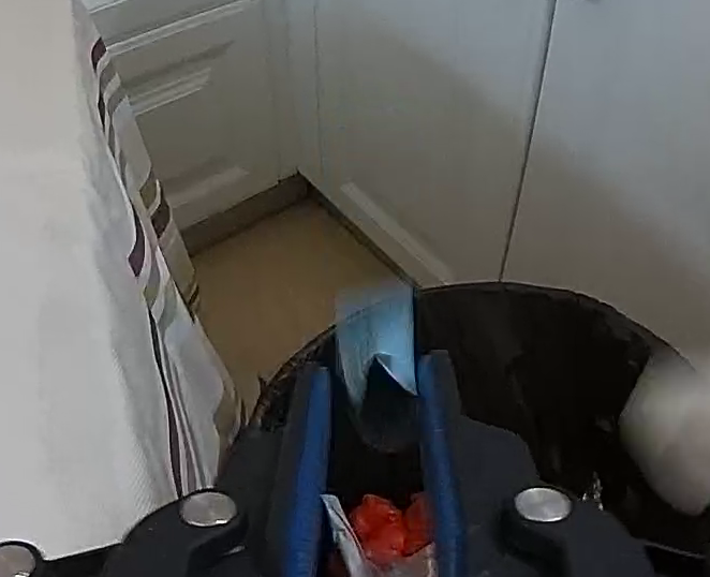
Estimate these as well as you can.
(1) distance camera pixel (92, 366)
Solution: Somewhere near 15.6 centimetres.
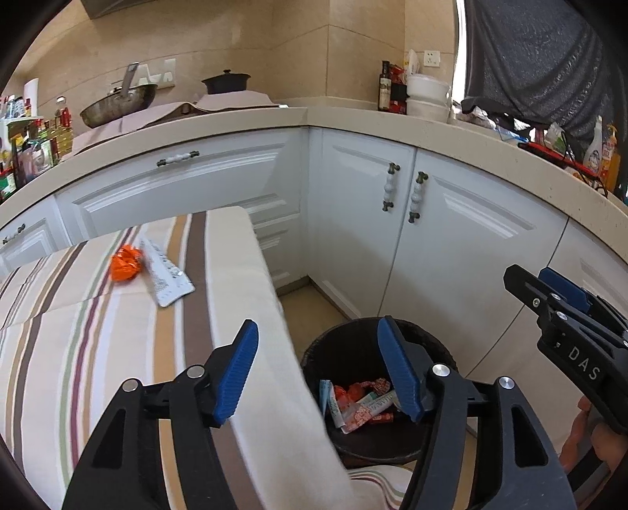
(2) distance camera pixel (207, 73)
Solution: Somewhere near 77.0 centimetres.
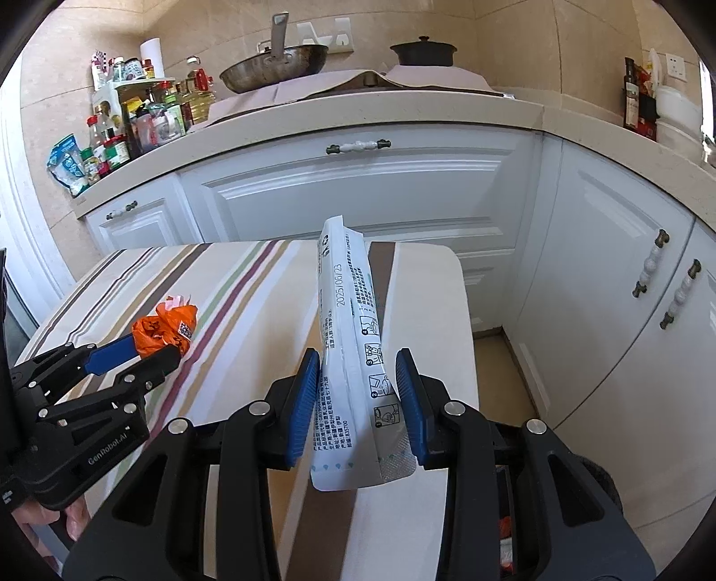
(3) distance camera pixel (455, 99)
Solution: Somewhere near 39.4 centimetres.
